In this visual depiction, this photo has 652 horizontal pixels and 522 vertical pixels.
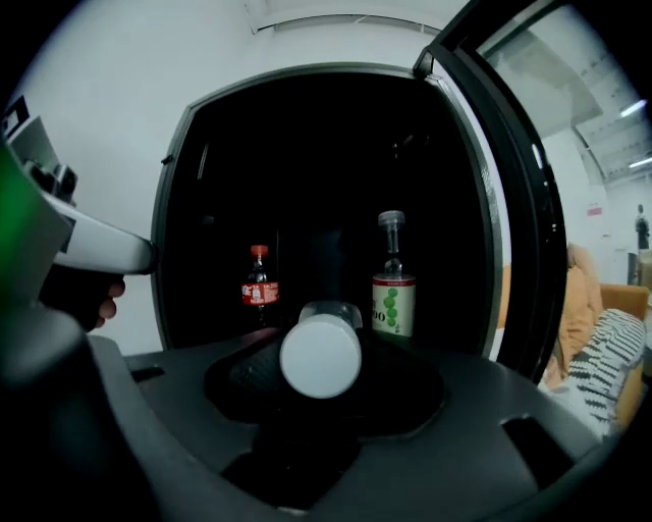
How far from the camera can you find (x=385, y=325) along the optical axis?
18.8cm

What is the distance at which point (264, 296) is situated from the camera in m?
0.220

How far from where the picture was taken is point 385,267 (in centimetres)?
20.7

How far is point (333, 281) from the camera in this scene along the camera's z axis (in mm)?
412

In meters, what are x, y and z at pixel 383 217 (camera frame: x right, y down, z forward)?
(0.083, -0.056, 0.209)

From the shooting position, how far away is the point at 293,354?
0.071m

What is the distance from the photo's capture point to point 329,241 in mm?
415

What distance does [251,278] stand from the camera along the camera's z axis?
22.6cm

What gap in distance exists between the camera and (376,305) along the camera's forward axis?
20.3 centimetres

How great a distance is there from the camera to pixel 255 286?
0.710 ft
